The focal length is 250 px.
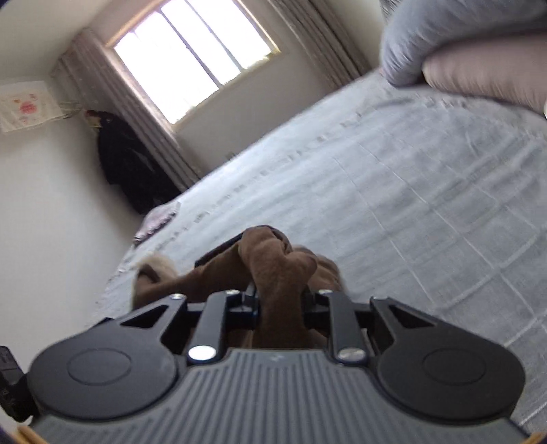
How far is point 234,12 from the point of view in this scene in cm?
183.1

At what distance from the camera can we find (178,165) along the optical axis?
7.449 ft

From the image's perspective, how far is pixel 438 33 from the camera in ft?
1.084

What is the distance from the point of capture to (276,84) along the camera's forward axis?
209.4 centimetres

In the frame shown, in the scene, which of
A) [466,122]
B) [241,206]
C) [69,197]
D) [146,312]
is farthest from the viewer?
[69,197]

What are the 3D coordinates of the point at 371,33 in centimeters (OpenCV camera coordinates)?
(75.6, -151.3, 151.1)

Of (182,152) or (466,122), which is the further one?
(182,152)

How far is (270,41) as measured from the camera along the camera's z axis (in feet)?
6.307

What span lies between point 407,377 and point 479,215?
272mm

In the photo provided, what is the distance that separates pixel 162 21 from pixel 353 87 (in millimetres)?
2169

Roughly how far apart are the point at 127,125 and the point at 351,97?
83.33 inches

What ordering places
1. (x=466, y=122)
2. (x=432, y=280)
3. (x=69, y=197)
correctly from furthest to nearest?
(x=69, y=197)
(x=466, y=122)
(x=432, y=280)

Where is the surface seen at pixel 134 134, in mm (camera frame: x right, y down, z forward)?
(-1380, -849, 2082)

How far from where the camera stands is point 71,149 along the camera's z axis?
67.47 inches

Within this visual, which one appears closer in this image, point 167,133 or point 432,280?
point 432,280

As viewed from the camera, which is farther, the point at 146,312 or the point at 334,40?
the point at 334,40

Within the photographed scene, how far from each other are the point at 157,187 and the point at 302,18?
205.5 cm

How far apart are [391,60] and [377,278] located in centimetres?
74.4

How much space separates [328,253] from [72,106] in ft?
9.498

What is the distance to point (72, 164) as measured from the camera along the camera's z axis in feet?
5.526

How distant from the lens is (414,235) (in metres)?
0.271

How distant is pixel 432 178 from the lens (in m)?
0.320

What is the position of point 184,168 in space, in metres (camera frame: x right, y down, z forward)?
(-0.883, -0.518, 2.289)
